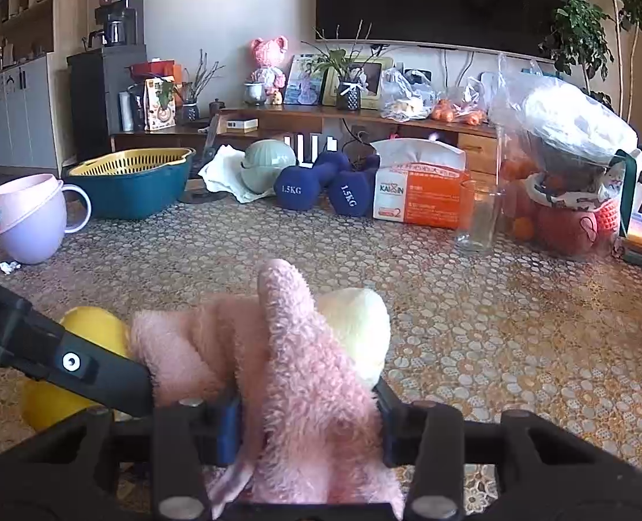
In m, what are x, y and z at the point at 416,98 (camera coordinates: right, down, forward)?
(0.382, -0.647, 1.601)

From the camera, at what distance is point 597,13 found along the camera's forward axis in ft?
3.995

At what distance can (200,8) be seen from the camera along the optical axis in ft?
7.074

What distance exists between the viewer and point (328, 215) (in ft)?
1.935

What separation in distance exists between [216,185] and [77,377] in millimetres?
545

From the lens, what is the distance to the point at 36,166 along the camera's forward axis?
2.826 metres

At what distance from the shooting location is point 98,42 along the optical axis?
7.636ft

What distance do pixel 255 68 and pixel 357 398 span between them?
236.3 centimetres

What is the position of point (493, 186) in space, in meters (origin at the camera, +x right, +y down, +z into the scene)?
(0.199, -0.087, 0.465)

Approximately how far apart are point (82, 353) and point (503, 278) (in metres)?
0.415

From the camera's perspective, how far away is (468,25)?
5.231 ft

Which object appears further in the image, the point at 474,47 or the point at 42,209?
the point at 474,47

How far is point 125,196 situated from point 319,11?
5.723 ft

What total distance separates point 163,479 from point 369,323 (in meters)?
0.086

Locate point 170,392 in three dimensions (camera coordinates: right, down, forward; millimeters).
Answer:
(-48, 42, 128)

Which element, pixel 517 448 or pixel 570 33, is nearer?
pixel 517 448

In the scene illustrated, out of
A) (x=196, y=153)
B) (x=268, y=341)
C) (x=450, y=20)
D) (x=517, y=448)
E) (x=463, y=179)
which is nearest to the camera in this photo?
(x=517, y=448)

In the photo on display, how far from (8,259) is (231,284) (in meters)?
0.328

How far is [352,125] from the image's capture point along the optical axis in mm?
2016

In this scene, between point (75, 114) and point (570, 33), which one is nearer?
point (570, 33)

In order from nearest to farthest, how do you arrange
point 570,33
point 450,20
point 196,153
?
point 196,153 < point 570,33 < point 450,20

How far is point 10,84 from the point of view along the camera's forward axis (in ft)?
8.665

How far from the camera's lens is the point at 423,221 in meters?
0.554
